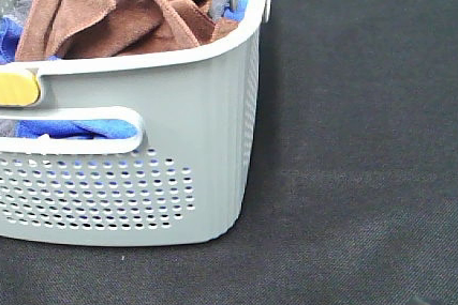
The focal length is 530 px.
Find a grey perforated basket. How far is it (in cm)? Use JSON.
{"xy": [99, 186], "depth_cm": 36.4}
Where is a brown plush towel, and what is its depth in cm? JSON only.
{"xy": [115, 9], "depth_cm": 45.2}
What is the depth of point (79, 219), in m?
0.399
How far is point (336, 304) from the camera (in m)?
0.388
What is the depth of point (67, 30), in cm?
44.2
